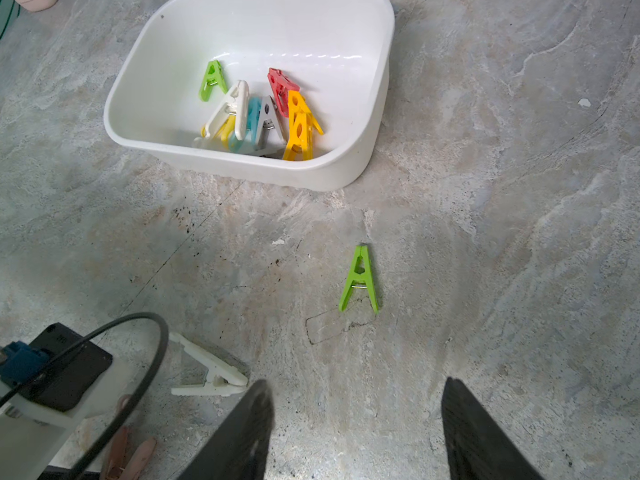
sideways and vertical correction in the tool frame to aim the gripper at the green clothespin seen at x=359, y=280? 0.5 centimeters right, 5.1 centimeters down
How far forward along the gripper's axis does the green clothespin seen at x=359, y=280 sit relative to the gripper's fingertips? ~12.6 centimeters
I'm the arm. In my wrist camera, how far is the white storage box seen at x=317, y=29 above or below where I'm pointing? 11.4 centimeters up
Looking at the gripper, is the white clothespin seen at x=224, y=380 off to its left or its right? left
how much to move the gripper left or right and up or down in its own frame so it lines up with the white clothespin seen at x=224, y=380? 9.9 centimeters left, 11.7 centimeters down
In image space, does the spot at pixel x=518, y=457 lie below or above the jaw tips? below
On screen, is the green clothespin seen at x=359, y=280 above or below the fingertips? above
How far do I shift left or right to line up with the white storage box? 3.6 centimeters left
